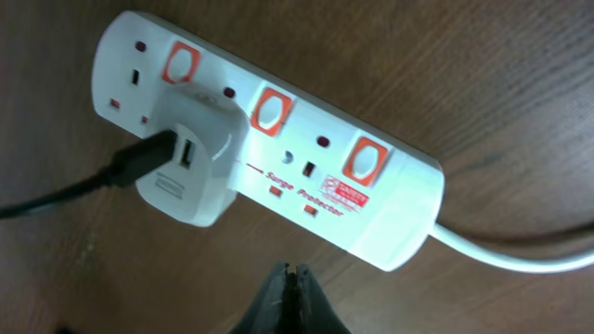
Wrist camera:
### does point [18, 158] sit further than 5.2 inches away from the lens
Yes

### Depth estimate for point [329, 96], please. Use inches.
Roughly 6.6 inches from the viewpoint.

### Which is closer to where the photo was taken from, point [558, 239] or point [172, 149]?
It looks like point [172, 149] is nearer.

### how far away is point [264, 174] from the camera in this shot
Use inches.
I'd estimate 6.6 inches.

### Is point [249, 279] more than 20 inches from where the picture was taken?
No

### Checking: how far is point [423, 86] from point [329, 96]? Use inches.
About 1.9 inches.

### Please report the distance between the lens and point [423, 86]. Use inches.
Its depth is about 6.0 inches.

